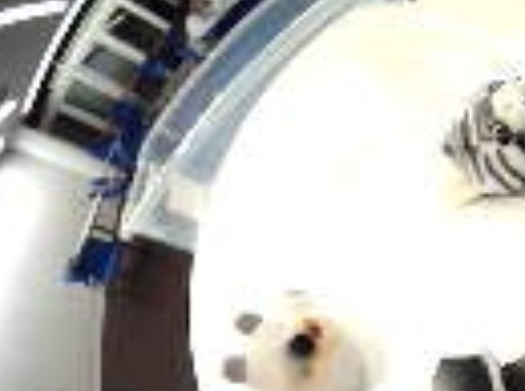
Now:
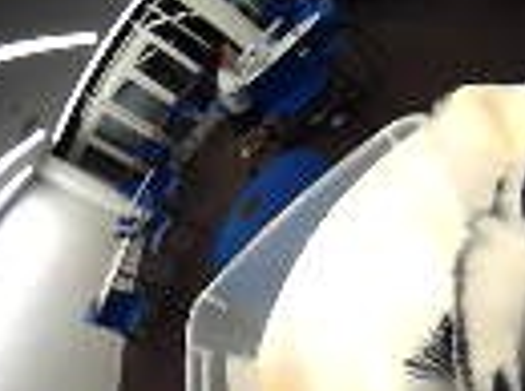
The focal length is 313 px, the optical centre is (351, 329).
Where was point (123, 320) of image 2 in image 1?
[99, 270]
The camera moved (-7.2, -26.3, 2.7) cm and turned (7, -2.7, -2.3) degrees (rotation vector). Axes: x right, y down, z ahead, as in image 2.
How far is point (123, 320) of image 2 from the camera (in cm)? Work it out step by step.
Match in image 1: (99, 270)
Lens distortion: too large to triangulate
Depth by eye ≈ 257.1 cm
